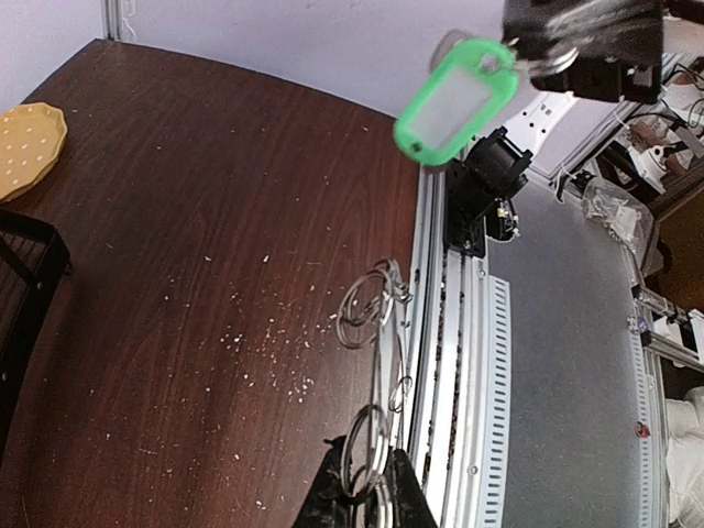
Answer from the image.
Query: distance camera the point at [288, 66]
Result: 62.2 centimetres.
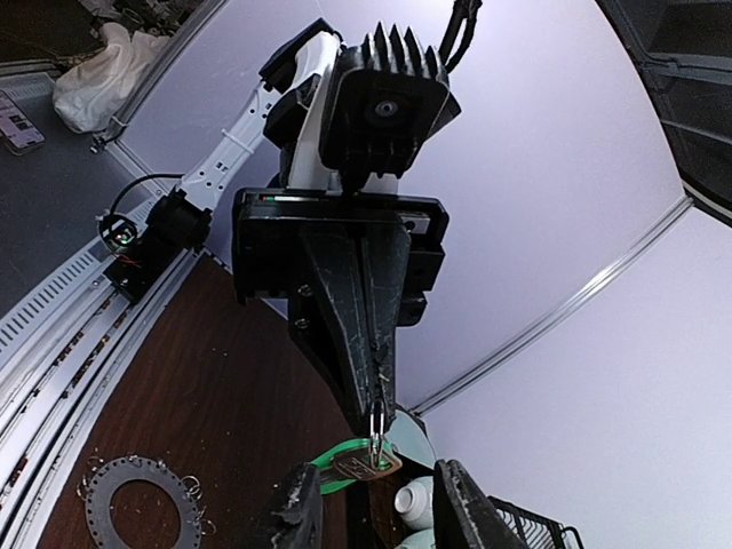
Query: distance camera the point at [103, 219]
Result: 51.9 centimetres.
